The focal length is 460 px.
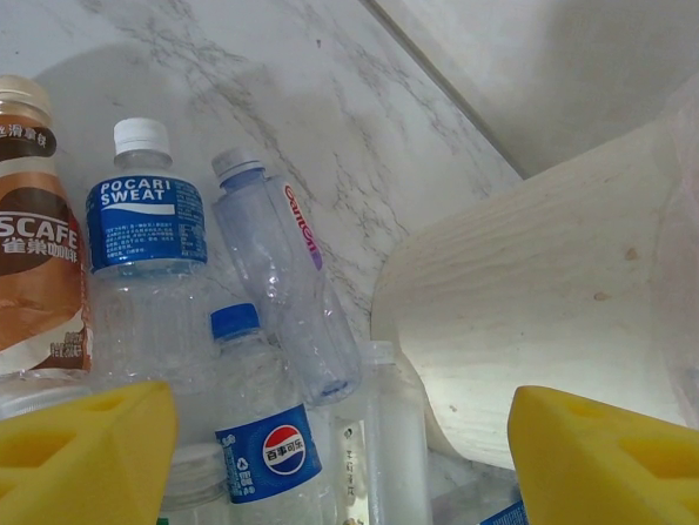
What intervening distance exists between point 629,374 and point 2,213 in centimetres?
30.6

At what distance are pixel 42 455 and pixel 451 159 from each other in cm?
49.8

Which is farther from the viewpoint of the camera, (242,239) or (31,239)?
(242,239)

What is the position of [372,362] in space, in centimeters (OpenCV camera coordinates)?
(1.8, 7.6, 34.9)

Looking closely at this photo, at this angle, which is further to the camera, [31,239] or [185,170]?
[185,170]

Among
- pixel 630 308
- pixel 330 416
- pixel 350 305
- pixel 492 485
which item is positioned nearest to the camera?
pixel 630 308

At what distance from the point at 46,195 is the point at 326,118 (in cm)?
25.2

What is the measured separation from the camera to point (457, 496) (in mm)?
407

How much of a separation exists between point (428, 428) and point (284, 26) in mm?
368

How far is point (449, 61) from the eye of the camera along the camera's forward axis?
0.545m

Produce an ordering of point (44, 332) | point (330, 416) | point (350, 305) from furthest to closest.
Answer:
point (350, 305)
point (330, 416)
point (44, 332)

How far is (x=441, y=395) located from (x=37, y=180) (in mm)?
286

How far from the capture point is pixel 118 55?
30.9 centimetres

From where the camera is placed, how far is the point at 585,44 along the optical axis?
1.566 feet

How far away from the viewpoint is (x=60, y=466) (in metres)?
0.060

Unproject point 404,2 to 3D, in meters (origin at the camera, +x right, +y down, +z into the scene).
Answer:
(0.061, -0.286, 0.504)

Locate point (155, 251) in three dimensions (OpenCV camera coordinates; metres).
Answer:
(-0.102, -0.006, 0.239)

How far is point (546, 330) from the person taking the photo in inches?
10.17

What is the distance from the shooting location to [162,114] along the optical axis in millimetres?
320

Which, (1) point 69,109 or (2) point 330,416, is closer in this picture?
(1) point 69,109

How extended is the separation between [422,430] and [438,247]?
141 millimetres

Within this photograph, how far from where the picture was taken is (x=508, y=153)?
0.601 metres

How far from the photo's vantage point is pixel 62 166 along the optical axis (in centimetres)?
27.4
